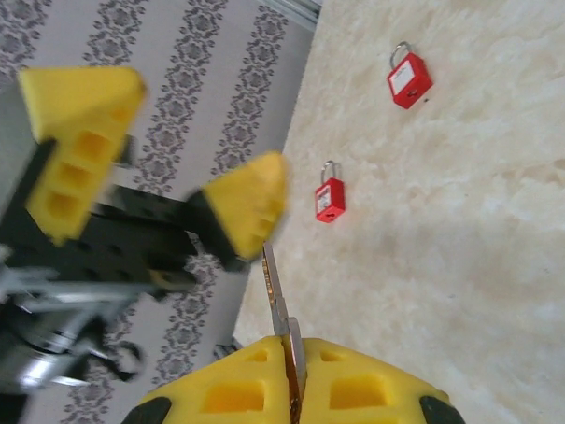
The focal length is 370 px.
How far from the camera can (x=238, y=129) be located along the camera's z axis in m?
0.76

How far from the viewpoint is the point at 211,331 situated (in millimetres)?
733

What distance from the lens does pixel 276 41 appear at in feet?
2.59

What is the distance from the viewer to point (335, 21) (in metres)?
0.65

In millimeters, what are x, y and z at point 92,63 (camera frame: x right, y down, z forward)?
(-332, -259, 645)

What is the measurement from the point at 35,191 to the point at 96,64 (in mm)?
637

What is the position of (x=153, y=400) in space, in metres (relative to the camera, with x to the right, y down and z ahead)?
(-0.022, 0.033, 0.063)

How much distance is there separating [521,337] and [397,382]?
0.22m

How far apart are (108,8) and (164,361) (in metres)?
0.65

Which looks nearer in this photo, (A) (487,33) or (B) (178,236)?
(B) (178,236)

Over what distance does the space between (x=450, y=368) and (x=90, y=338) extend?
0.812 ft

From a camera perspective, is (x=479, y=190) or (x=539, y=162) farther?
(x=479, y=190)

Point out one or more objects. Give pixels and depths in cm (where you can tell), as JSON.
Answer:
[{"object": "beige marbled worktop", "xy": [473, 271], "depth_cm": 27.8}, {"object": "thin silver metal key", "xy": [277, 290]}]

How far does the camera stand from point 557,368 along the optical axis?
211 mm

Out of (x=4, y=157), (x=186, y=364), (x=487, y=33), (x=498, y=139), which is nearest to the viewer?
(x=4, y=157)

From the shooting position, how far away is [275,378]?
0.229ft

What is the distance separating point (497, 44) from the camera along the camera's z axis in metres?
0.32

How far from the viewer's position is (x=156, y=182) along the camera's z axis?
691 millimetres
